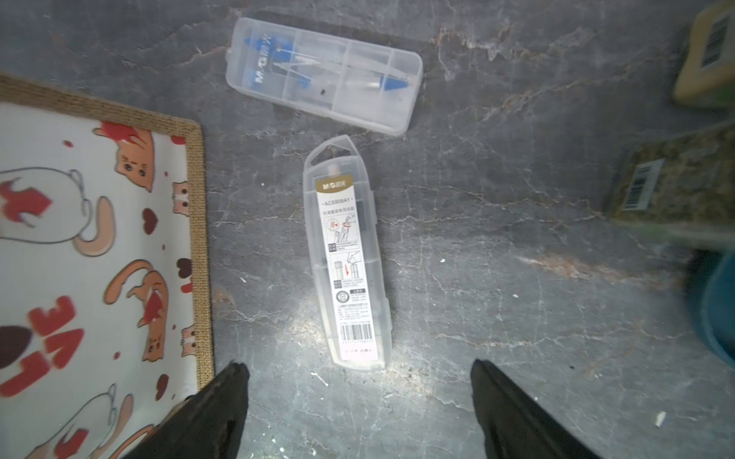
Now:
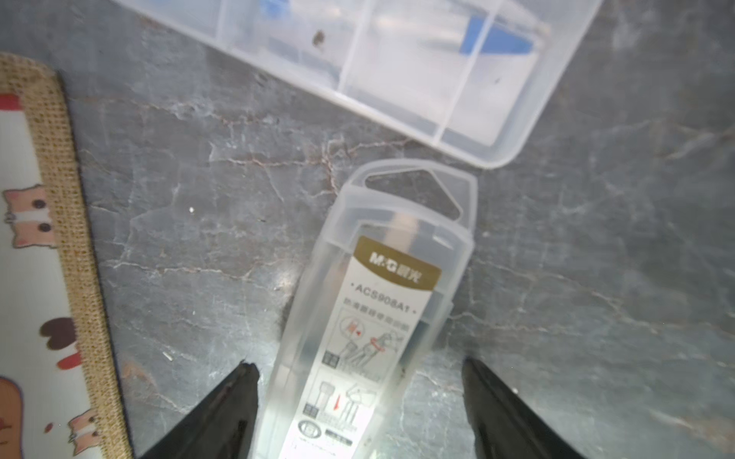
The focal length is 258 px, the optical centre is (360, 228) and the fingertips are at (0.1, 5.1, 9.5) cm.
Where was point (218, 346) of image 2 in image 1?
[274, 266]
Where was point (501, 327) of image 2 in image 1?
[428, 221]
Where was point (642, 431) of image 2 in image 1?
[517, 272]
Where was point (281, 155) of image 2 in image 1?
[308, 148]
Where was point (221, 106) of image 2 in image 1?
[279, 129]
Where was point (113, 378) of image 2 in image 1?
[208, 301]
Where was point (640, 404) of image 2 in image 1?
[510, 254]
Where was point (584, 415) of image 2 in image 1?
[484, 268]
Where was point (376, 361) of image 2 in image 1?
[350, 233]
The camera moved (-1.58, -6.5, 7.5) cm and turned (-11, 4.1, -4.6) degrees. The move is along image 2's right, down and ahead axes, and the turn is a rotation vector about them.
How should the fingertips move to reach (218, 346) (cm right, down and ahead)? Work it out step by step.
Match in image 1: (274, 266)
Lens distortion: small
Corrected for the turn = (274, 266) rotated by (11, -4.1, 4.6) degrees = (253, 209)
Disparity in y = 209 − 346 = -137 px
Pixels from centre = 209 − 228 = -19 px
Depth = (focal length × move down − pixels from centre × move ahead) ÷ disparity = (258 × (-6.5) − (-19) × 7.5) ÷ (-137) = (-1677 − (-142.5)) ÷ (-137) = -1534.5 ÷ (-137) = 11.2 cm
Right of the camera ≈ -6.2 cm
Down from the camera ≈ 4.8 cm
From the fingertips = (right, down, depth) − fingertips = (-6.2, 4.8, 11.2) − (0.1, 5.1, 9.5) = (-6.3, -0.3, 1.7) cm
If I closed now, would that point be between the fingertips? no
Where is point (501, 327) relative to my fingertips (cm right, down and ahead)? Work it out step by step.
Match in image 1: (428, 221)
Lens distortion: small
Corrected for the turn = (428, 221) rotated by (11, -4.1, 4.6) degrees = (412, 176)
Disparity in y = 176 − 327 = -151 px
Pixels from centre = 176 − 228 = -52 px
Depth = (focal length × move down − pixels from centre × move ahead) ÷ disparity = (258 × (-6.5) − (-52) × 7.5) ÷ (-151) = (-1677 − (-390)) ÷ (-151) = -1287 ÷ (-151) = 8.5 cm
Right of the camera ≈ 4.7 cm
Down from the camera ≈ 3.1 cm
From the fingertips = (right, down, depth) − fingertips = (4.7, 3.1, 8.5) − (0.1, 5.1, 9.5) = (4.6, -2.0, -1.0) cm
If I closed now, would that point be between the fingertips? no
